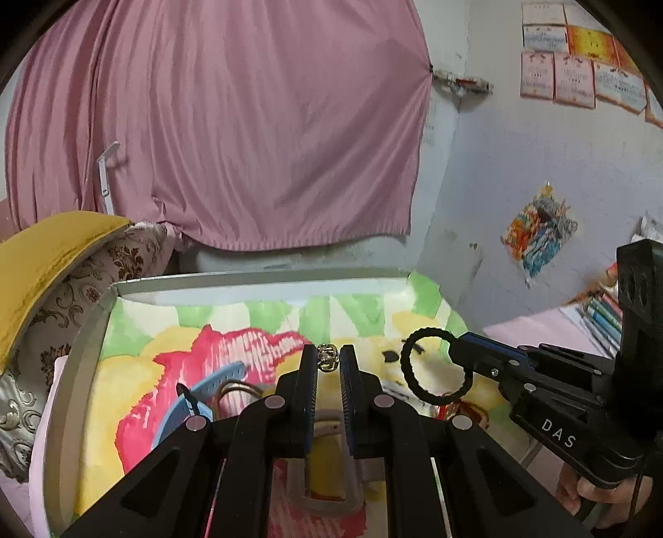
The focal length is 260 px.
I need to know if the blue strap @ column 207, row 393 is closer than 0.069 meters to the camera. True or false?

False

What's the front-to-back distance from the small gold bead ornament @ column 327, row 357 to pixel column 359, row 203, relative to the camera?

About 1.086 meters

Is the separation between the bright flower-print cloth @ column 166, row 373 and the camera under 0.07 meters? True or false?

False

Estimate the distance between the camera and pixel column 395, row 99.

About 0.931 meters

